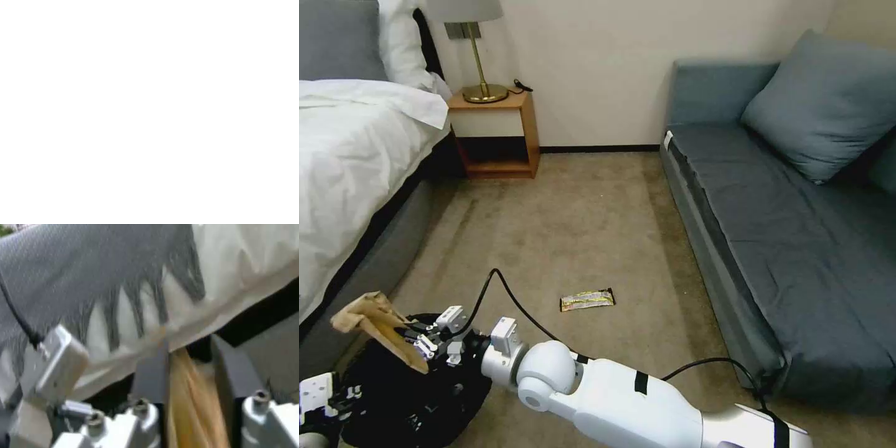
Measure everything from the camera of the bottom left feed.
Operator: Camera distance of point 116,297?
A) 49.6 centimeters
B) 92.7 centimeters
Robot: A
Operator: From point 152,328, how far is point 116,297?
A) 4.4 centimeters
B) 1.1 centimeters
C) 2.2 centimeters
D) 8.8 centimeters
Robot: D
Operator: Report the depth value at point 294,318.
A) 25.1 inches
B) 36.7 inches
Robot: A
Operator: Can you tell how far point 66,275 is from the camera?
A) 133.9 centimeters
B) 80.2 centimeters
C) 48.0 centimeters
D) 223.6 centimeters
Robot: C
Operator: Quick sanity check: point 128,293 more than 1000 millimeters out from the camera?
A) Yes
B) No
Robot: B
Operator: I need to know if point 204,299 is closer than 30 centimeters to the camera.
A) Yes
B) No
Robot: B
